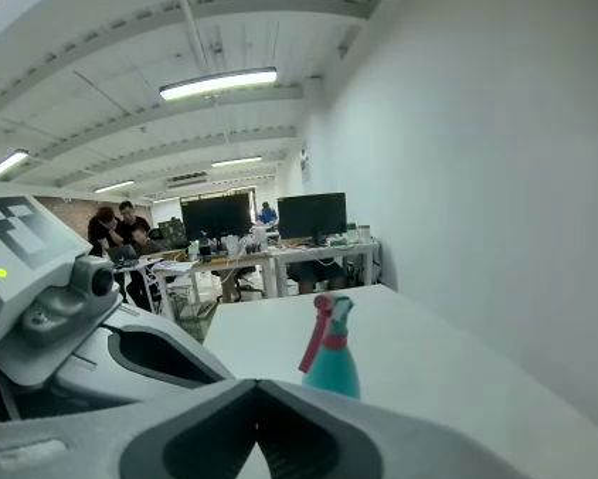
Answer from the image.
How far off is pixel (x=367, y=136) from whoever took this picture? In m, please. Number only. 1.83
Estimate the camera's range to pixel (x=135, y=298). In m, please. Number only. 2.02
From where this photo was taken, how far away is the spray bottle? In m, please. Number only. 0.18
